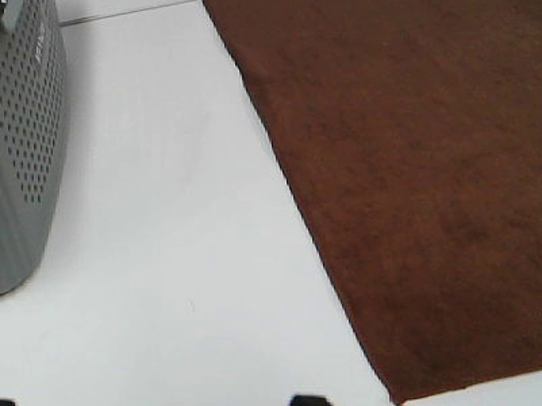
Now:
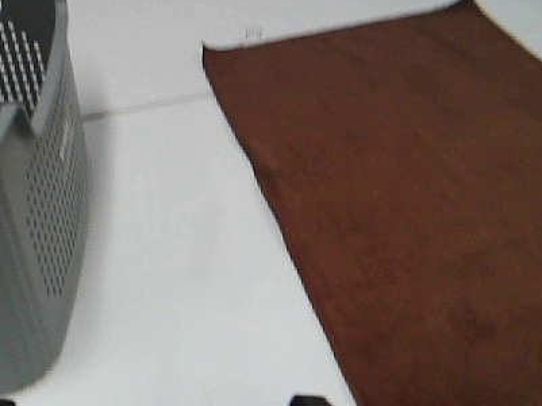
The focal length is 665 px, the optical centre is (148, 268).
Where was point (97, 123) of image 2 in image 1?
[76, 28]
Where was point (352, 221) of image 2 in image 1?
[342, 127]
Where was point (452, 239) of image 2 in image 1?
[445, 143]
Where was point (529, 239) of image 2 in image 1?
[524, 141]
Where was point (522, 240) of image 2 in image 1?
[517, 143]
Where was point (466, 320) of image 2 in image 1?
[457, 223]
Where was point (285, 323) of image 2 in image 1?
[272, 230]
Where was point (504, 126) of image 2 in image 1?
[503, 26]
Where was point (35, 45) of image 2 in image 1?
out of view
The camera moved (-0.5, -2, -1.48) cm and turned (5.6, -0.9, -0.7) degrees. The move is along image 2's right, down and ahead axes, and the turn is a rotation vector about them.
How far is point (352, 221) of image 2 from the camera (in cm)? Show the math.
Match in image 1: (342, 127)
Lens distortion: small
With the camera's turn undone = (342, 127) rotated by (-5.6, 0.9, 0.7) degrees = (352, 196)
Parallax in y = 196 - 221 = -25 px
Pixels from centre = 196 - 268 = -72 px
Depth = (focal length * move down - pixels from centre * move ahead) / parallax = (665 * (-2) - (-72) * (-1.48)) / (-25) = (-1330 - 106.56) / (-25) = -1436.56 / (-25) = 57.5 cm
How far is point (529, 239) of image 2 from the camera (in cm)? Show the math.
Match in image 1: (524, 141)
Lens distortion: too large to triangulate
Depth by eye ≈ 52.6 cm
